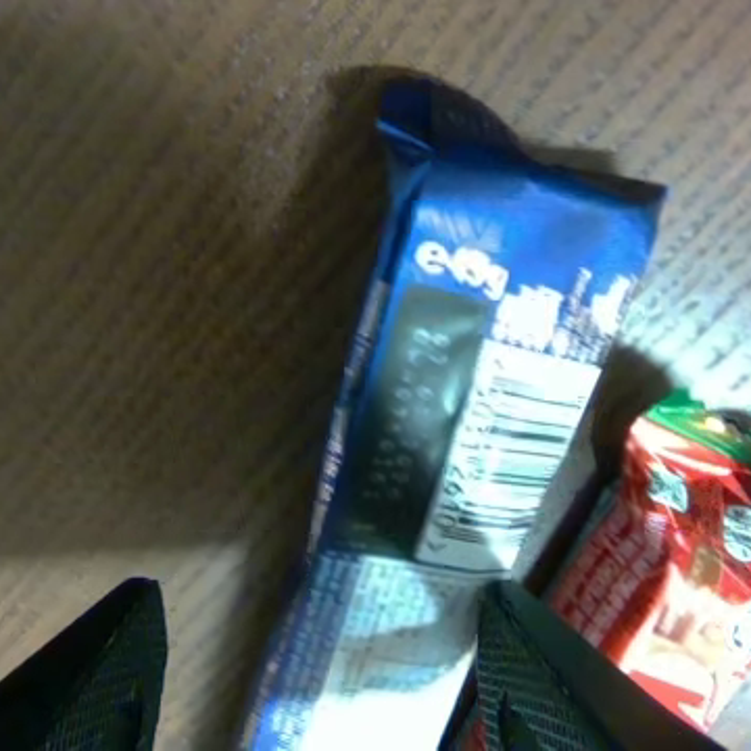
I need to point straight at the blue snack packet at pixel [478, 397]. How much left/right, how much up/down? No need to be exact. 21 millimeters to the right / 33 millimeters up
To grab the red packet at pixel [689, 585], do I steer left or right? Right
